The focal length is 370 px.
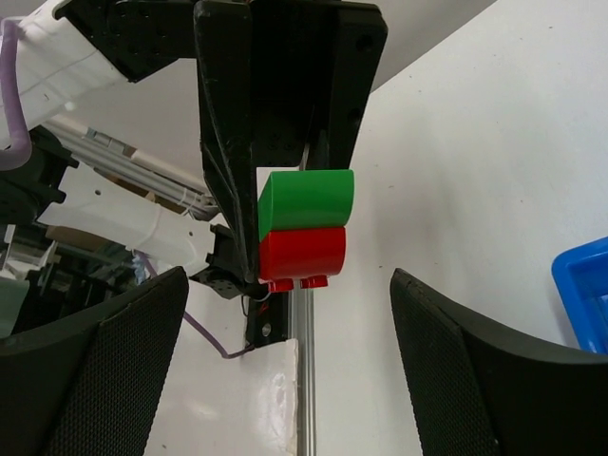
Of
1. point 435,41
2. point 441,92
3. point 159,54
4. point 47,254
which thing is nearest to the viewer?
point 159,54

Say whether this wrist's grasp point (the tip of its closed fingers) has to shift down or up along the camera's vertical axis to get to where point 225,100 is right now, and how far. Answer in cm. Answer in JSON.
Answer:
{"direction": "up", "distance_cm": 7.5}

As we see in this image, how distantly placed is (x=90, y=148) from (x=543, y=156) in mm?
787

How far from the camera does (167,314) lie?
128 millimetres

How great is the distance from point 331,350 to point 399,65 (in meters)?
0.47

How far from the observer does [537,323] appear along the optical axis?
0.32 meters

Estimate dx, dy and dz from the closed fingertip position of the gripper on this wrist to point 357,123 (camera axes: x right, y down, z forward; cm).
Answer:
(3.2, -7.0, 3.1)

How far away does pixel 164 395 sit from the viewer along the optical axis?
75.4cm

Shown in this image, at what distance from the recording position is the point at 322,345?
497 mm

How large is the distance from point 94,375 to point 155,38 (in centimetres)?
21.1

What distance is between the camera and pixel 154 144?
0.80 meters

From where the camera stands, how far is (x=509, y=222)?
1.224 feet

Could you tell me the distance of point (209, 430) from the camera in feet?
1.97

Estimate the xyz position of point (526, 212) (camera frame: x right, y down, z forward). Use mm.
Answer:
(220, -21, 365)

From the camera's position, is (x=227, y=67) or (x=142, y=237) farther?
(x=142, y=237)

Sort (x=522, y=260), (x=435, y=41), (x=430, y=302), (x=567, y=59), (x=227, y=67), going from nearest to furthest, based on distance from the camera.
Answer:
1. (x=430, y=302)
2. (x=227, y=67)
3. (x=522, y=260)
4. (x=567, y=59)
5. (x=435, y=41)

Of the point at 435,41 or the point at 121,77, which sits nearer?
the point at 121,77

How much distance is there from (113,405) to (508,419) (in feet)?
0.29

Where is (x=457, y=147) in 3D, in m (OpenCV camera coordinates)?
(0.188, -0.105, 0.454)

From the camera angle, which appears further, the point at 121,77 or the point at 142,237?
the point at 142,237

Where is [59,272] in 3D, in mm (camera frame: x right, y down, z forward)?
(-1393, 219, 2095)

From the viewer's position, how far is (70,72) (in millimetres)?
249

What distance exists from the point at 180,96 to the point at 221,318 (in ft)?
1.39

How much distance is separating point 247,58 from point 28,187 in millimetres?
313

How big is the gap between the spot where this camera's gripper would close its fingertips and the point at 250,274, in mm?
38

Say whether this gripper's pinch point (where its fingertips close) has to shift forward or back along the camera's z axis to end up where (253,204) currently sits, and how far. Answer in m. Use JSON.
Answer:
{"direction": "forward", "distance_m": 0.026}

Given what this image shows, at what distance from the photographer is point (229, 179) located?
0.19 m
